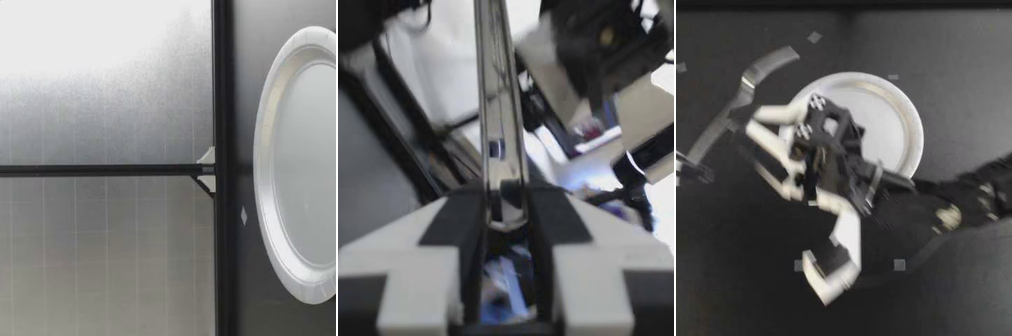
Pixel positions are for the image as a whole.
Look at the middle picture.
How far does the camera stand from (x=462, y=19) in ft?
3.438

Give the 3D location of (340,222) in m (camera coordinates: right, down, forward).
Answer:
(-0.206, 0.068, 0.561)

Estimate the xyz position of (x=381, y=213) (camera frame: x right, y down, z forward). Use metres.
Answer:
(-0.183, 0.067, 0.661)

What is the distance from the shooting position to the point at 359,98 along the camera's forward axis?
0.728m

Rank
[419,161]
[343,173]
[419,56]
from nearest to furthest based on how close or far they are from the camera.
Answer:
[343,173]
[419,161]
[419,56]

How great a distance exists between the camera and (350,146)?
2.136 ft

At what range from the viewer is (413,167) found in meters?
0.805

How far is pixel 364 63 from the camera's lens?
72.8cm

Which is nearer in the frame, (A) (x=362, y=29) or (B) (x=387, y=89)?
(A) (x=362, y=29)

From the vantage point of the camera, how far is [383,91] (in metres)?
0.827

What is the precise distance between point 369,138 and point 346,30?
16.6cm

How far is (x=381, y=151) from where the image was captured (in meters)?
0.734

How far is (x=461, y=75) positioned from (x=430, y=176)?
1.111 ft

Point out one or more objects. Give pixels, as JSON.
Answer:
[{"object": "fork", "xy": [500, 134]}]

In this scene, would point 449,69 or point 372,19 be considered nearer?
point 372,19

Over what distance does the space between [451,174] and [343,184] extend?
16.03 inches

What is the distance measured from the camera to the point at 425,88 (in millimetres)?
1045

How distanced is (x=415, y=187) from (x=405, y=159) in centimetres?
5.3
